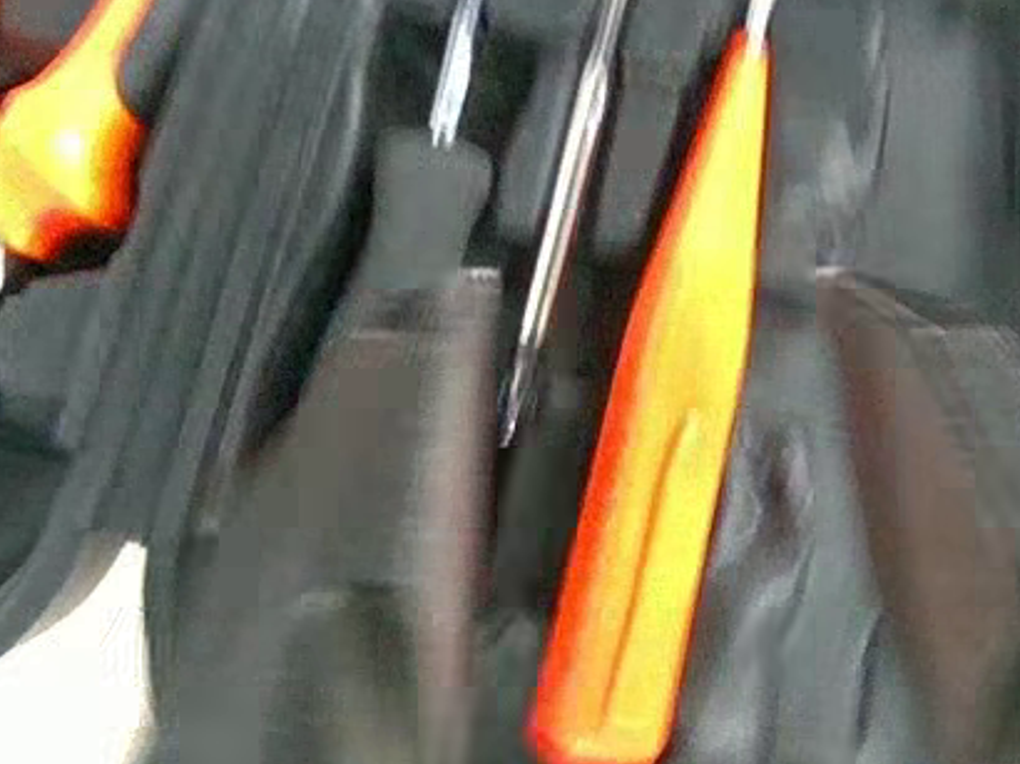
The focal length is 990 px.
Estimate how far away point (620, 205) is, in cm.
15.1
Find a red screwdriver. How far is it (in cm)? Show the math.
Pixel: (665, 396)
Opposite edges: (610, 392), (734, 420)
Size in the image = sqrt((734 - 610)^2 + (420 - 392)^2) = 127 px
Physical size: about 1.8 cm
Distance = focal length * physical size / size in the image = 990 * 1.8 / 127 = 14.0 cm
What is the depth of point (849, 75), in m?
0.157
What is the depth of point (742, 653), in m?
0.132
